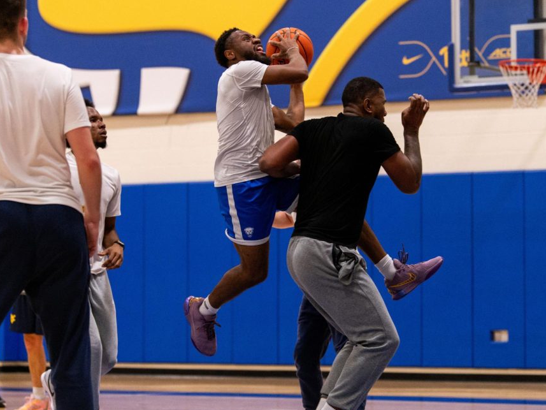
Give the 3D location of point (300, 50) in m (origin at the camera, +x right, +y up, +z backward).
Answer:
(0.16, 0.89, -11.98)

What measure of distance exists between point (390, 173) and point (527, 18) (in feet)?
36.2

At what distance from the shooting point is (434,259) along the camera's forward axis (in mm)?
11560

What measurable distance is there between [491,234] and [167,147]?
181 inches

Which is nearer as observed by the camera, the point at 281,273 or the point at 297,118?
the point at 297,118

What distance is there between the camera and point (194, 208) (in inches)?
948

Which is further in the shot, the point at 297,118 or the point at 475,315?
the point at 475,315

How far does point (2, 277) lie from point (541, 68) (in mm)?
13290

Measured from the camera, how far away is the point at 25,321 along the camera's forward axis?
16384mm

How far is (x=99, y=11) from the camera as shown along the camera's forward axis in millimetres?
25288

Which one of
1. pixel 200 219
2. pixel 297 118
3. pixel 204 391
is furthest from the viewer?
pixel 200 219

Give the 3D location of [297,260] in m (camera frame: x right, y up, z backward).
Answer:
(0.12, -0.27, -9.92)

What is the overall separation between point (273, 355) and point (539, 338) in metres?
3.21

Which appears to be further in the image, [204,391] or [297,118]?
[204,391]

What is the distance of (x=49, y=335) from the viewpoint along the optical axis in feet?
24.4

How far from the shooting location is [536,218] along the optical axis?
21913mm

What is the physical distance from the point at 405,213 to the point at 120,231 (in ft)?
12.9

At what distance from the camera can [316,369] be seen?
11.8m

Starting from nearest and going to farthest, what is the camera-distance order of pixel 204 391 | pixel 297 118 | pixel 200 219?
pixel 297 118 < pixel 204 391 < pixel 200 219

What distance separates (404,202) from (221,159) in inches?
460

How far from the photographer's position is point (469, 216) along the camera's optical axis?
877 inches

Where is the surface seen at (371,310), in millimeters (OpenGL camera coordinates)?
(462, -498, -9773)

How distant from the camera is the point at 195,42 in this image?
24.5m
